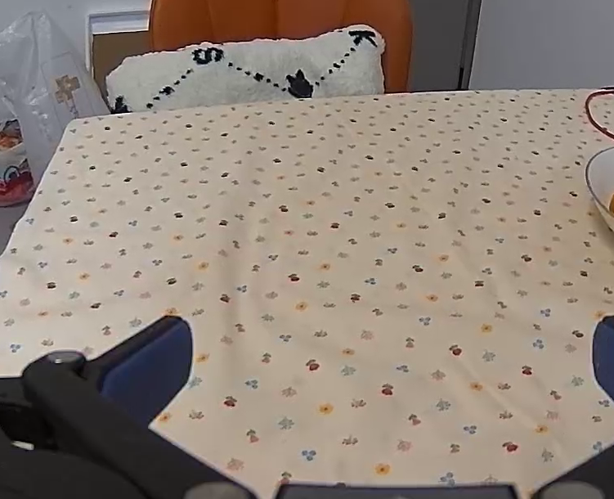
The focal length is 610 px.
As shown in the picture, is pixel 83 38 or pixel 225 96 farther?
pixel 83 38

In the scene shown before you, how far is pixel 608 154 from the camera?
1.677ft

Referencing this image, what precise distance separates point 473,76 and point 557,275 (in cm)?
190.7

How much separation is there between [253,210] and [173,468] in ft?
1.397

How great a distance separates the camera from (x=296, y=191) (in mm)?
520

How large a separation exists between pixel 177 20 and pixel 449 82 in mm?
1516

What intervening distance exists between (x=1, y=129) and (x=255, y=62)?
1.308 m

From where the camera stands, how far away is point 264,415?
0.324 metres

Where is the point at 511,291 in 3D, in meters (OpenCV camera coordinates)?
(0.142, 0.031, 0.410)

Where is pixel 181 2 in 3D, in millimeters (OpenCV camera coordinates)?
(-219, -400, 935)

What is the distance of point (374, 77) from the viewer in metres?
1.015

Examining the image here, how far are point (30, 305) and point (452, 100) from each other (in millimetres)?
531

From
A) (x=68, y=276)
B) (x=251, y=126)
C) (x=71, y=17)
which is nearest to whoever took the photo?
(x=68, y=276)

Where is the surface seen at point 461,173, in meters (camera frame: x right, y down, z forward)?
(0.143, -0.070, 0.551)

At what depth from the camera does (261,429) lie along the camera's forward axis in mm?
316

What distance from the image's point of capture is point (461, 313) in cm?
39.4

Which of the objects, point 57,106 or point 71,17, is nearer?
point 57,106

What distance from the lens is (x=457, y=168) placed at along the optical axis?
55.8 centimetres

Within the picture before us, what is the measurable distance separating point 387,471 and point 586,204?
0.336m

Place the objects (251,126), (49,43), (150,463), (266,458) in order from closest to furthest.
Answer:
1. (150,463)
2. (266,458)
3. (251,126)
4. (49,43)

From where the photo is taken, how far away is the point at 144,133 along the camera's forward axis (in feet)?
1.990

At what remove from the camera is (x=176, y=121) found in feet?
2.080
